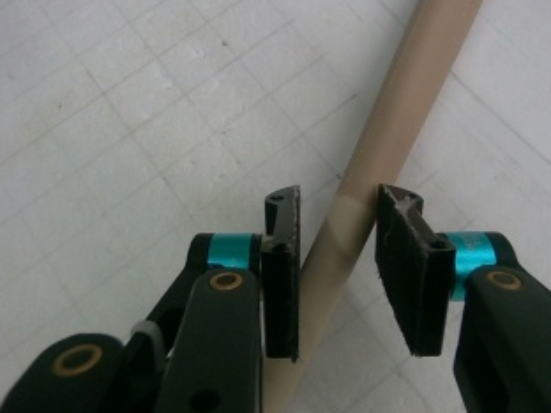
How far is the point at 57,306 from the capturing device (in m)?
0.13

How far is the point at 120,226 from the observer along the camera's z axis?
13.5 cm

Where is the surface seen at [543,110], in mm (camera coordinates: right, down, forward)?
(92, -33, 126)

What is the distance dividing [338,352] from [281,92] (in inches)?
3.55

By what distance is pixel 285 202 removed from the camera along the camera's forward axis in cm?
8.6

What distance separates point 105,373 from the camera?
50 millimetres

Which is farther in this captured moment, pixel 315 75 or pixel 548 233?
pixel 315 75

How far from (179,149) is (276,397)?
87mm

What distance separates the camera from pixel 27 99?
0.15 metres

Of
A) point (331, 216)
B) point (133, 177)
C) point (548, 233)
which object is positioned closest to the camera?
point (331, 216)

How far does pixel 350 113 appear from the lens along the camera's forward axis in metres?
0.13

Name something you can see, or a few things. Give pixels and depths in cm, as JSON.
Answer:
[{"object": "beige spoon", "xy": [421, 82], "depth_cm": 9.5}]

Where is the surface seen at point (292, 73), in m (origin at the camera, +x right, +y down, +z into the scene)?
(0.006, -0.049, 0.139)

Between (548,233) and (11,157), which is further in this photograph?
(11,157)

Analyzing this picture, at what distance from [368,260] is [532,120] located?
0.245ft

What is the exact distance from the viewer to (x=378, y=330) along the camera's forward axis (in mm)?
118

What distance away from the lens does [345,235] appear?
92 millimetres

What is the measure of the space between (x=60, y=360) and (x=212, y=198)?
8.4cm
